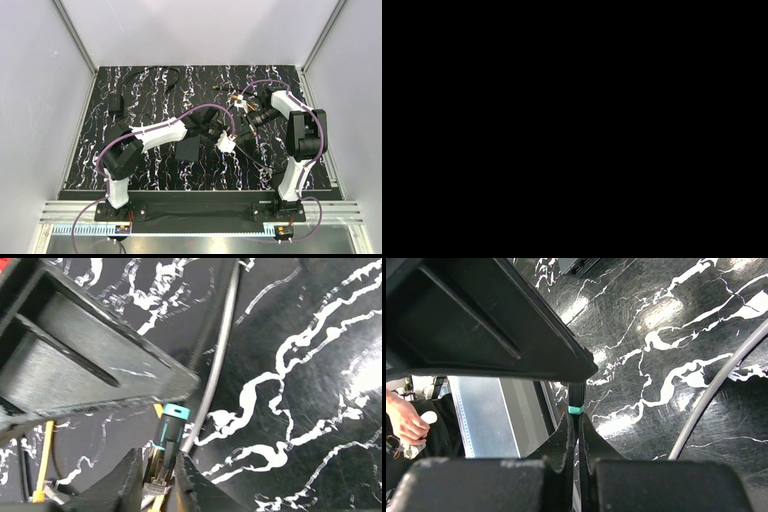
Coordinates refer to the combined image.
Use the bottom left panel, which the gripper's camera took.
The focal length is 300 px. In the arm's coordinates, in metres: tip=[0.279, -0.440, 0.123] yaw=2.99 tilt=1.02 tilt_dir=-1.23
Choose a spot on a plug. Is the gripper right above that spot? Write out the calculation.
Plug: at (164, 440)
Going straight down, the gripper lands at: (243, 445)
Error right in the picture ~ 0.008 m (measured in the arm's xy plane; from this camera angle, the point appears left of the landing spot)
Error up in the picture ~ 0.011 m
Picture right, in the arm's axes = (cos(yaw), sin(yaw)) = (cos(2.99), sin(2.99)) = (-0.989, 0.151)
Picture up, in the arm's axes = (-sin(yaw), cos(yaw)) = (-0.151, -0.989)
Move = error right * picture right + error up * picture up = 0.008 * (-0.989, 0.151) + 0.011 * (-0.151, -0.989) = (-0.010, -0.010) m
Target = tip + move = (0.279, -0.440) + (-0.010, -0.010) = (0.269, -0.450) m
Distance to move = sqrt((-0.010)**2 + (-0.010)**2) = 0.014 m
Lined up (within 0.02 m)? 0.014 < 0.02, so yes
